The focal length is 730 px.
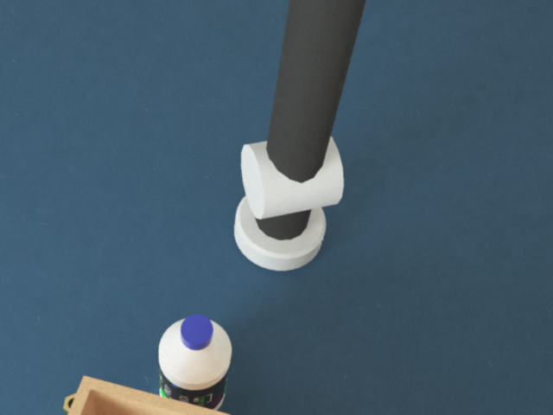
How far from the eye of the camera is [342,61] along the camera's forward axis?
64.7cm

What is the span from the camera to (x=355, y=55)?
111.9 centimetres

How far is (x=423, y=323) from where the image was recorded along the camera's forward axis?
0.863m

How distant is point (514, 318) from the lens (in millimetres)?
882

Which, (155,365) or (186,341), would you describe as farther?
(155,365)

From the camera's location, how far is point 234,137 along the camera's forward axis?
3.267ft

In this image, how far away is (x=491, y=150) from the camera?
1039 mm

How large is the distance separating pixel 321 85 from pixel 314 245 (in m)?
0.259

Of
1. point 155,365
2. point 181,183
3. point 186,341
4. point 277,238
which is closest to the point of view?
point 186,341

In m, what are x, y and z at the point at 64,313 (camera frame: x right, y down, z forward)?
(-0.236, 0.118, 0.816)

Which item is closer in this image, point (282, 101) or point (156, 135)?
point (282, 101)

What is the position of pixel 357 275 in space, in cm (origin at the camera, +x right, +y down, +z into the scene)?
(9.8, 8.2, 89.1)

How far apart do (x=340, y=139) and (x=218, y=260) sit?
10.34 inches

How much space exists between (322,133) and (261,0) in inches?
20.51

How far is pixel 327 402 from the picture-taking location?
79.3 centimetres

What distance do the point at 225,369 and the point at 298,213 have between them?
0.208 meters

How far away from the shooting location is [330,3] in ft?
1.931

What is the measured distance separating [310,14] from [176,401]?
0.325 meters

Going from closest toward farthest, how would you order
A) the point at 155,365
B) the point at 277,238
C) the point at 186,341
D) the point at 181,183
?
the point at 186,341 < the point at 155,365 < the point at 277,238 < the point at 181,183

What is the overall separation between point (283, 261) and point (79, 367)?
256 millimetres

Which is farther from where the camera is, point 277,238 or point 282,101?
point 277,238

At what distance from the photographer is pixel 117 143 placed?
96.6 cm

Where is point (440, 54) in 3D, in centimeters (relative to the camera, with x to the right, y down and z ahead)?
(25.6, -23.8, 114.4)
